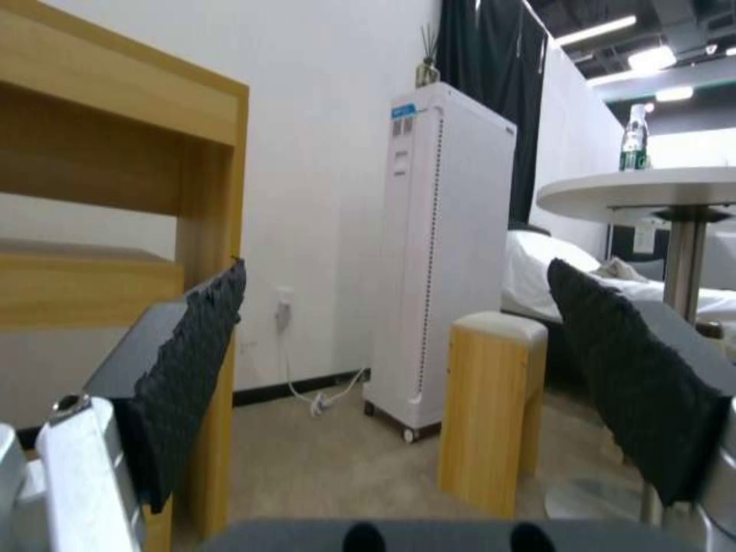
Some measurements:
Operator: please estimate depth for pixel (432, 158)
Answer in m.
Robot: Around 1.24m.
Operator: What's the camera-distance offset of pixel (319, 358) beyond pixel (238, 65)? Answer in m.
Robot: Around 0.34m.
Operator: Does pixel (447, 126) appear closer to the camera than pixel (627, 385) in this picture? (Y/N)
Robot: N.
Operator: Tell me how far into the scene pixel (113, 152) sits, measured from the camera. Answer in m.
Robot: Around 0.88m.
